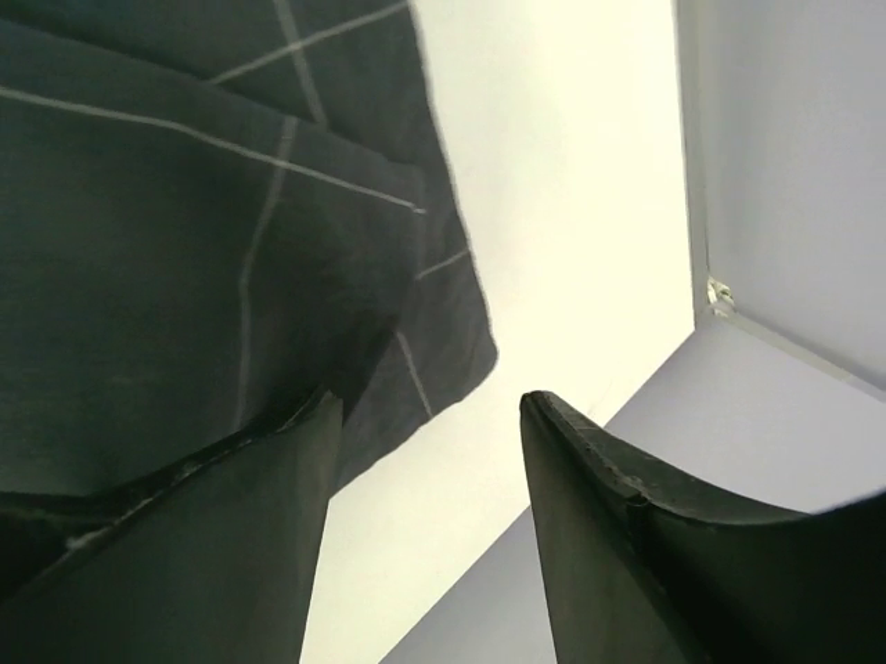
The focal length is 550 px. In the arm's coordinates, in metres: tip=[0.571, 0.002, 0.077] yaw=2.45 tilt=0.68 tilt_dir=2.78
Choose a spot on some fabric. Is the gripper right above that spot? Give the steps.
Fabric: pixel (231, 234)
Spot straight below the gripper: (347, 316)
Error right in the image ≈ -0.029 m
Error up in the image ≈ 0.038 m
Image right, in the arm's axes = (cos(yaw), sin(yaw)) = (cos(2.45), sin(2.45)) = (-0.770, 0.638)
Image up, in the arm's axes = (-sin(yaw), cos(yaw)) = (-0.638, -0.770)
Move = error right × image right + error up × image up = -0.029 × (-0.770, 0.638) + 0.038 × (-0.638, -0.770) = (-0.002, -0.048) m
New position = tip + move = (0.571, 0.002) + (-0.002, -0.048) = (0.569, -0.046) m
Distance to move = √((-0.002)² + (-0.048)²) = 0.048 m
Lined up (within 0.02 m)? 0.048 ≥ 0.02, so no
